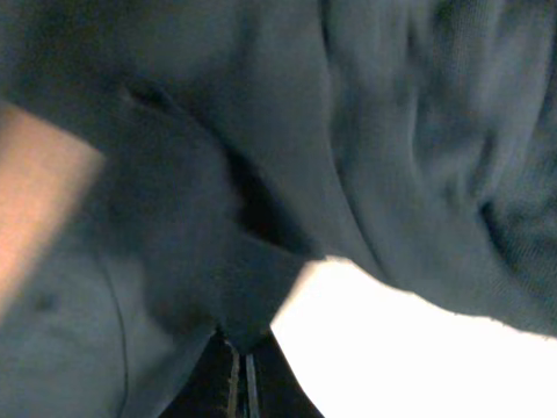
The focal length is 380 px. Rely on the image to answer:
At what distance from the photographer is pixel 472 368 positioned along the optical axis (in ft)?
0.57

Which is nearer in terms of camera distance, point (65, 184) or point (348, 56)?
point (348, 56)

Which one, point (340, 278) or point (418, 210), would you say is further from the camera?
point (340, 278)

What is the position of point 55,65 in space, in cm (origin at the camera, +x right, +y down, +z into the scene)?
(-9.8, -6.3, 15.5)

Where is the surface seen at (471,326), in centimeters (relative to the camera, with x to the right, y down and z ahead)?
(8.3, 5.1, 17.1)

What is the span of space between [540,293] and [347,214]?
63 mm

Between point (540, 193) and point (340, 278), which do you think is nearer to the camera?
point (540, 193)

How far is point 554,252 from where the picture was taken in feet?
0.43

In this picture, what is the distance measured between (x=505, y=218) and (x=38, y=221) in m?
0.19

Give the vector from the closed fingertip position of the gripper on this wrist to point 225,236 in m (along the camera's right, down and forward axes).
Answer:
(-0.013, -0.023, 0.063)

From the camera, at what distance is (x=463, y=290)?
0.436 ft

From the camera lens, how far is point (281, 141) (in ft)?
0.47

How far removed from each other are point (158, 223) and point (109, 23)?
0.282 feet

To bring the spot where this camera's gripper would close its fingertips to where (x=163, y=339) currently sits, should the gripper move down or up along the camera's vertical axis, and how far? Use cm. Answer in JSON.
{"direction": "down", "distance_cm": 2.5}

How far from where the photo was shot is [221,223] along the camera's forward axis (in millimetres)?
157

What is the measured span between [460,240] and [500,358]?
0.08 meters

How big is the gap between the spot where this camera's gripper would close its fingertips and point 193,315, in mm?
74

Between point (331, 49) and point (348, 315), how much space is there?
111 mm

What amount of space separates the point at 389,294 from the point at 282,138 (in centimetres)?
8.4

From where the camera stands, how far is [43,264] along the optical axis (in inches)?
6.50

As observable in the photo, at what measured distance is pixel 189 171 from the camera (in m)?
0.15

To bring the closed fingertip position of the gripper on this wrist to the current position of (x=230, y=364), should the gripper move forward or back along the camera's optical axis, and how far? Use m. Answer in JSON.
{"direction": "back", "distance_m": 0.023}

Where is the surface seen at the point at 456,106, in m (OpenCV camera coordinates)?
(0.062, -0.036, 0.137)

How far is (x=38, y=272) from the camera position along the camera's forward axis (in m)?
0.17

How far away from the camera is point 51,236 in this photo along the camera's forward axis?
165 millimetres
